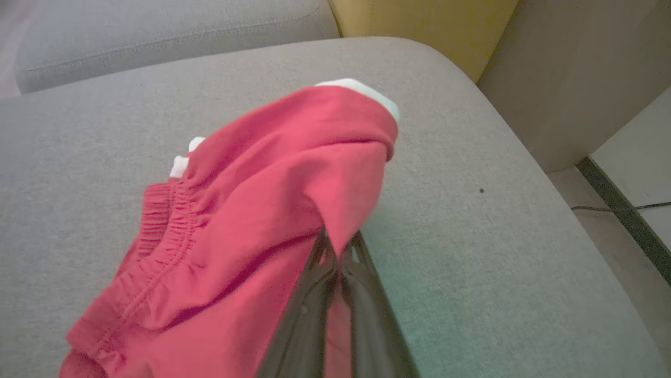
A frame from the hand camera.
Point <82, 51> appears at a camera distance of 38 cm.
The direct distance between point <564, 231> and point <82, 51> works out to 66 cm.
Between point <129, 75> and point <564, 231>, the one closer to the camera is point <564, 231>.
